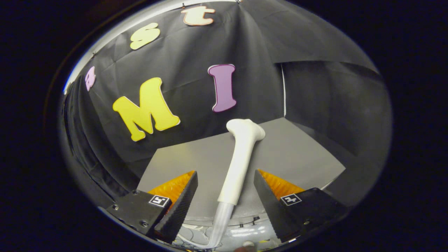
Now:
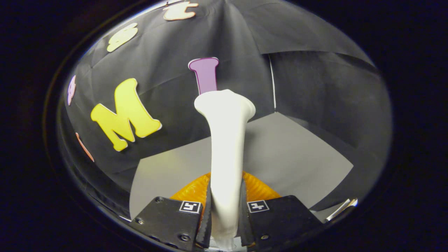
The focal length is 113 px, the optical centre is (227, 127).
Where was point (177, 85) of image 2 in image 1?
[198, 87]
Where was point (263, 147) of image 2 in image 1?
[265, 145]
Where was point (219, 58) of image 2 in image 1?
[235, 65]
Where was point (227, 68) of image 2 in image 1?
[242, 75]
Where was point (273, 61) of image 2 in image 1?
[284, 68]
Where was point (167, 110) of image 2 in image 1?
[186, 109]
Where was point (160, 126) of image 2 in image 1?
[179, 121]
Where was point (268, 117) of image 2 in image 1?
[277, 122]
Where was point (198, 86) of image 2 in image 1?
[216, 91]
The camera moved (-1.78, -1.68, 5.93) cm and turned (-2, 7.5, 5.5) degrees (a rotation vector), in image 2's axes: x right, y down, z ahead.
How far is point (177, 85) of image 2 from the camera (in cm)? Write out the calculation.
Same point in image 1: (198, 87)
Lens distortion: too large to triangulate
Estimated depth ≈ 44.6 cm
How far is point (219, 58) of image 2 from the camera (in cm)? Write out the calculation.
Same point in image 1: (235, 65)
Lens distortion: too large to triangulate
Estimated depth ≈ 44.5 cm
